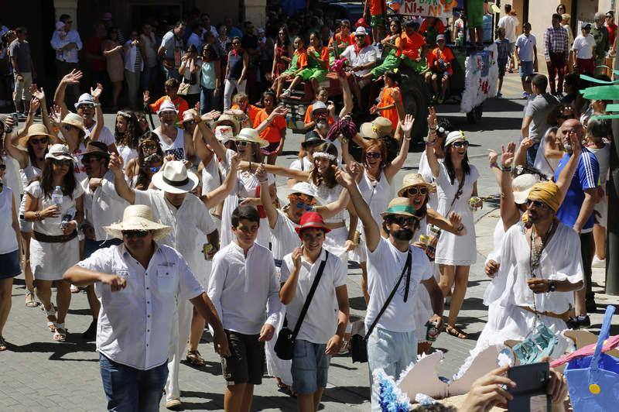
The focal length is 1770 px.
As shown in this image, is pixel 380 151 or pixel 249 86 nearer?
pixel 380 151

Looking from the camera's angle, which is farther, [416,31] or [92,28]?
[92,28]

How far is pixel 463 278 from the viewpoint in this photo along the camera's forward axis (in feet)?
54.9

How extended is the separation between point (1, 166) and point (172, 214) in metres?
2.83

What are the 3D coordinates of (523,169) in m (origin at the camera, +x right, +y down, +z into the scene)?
(2.27, -0.39, 18.80)

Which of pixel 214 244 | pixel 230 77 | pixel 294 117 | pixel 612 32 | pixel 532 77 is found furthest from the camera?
pixel 612 32

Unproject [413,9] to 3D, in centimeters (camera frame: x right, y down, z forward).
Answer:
(206, -389, 3516)

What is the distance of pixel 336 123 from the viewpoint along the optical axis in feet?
66.0

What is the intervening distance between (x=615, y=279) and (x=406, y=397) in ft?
36.6

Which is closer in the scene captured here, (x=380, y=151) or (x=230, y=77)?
(x=380, y=151)

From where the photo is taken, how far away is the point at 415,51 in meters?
33.0

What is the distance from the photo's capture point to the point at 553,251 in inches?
464

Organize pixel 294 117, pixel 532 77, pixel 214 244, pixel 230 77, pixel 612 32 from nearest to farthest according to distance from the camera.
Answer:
1. pixel 214 244
2. pixel 532 77
3. pixel 294 117
4. pixel 230 77
5. pixel 612 32

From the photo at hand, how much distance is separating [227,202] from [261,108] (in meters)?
10.1

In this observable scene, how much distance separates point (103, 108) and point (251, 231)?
95.8ft

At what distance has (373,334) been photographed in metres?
11.6

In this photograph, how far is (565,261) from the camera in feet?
38.6

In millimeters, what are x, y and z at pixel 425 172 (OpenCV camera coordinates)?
(1129, -328, 17314)

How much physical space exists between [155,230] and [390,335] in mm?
1694

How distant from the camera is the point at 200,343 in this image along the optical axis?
16.1 metres

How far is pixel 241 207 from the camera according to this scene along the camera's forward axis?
1228cm

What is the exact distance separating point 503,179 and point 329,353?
7.31 ft

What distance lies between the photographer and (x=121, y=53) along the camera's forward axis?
41209mm
